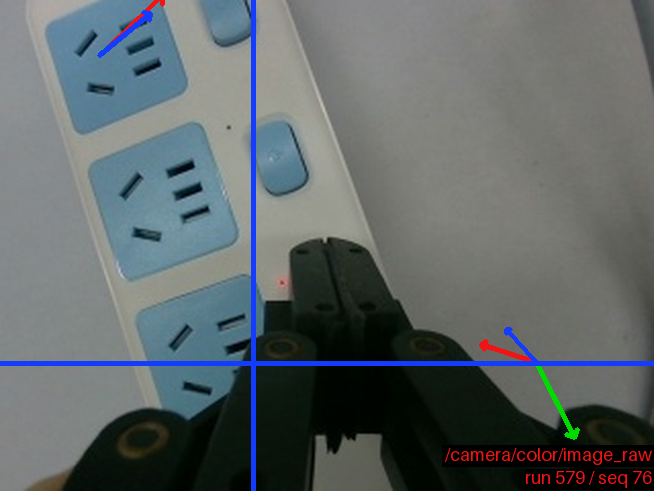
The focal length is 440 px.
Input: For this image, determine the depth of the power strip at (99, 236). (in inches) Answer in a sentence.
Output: From the viewpoint of this photo, the power strip at (99, 236) is 4.7 inches away.
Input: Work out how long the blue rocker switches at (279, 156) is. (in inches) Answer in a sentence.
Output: The true length of the blue rocker switches at (279, 156), not its pixel size, is 0.7 inches.
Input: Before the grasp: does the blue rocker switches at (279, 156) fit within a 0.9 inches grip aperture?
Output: yes
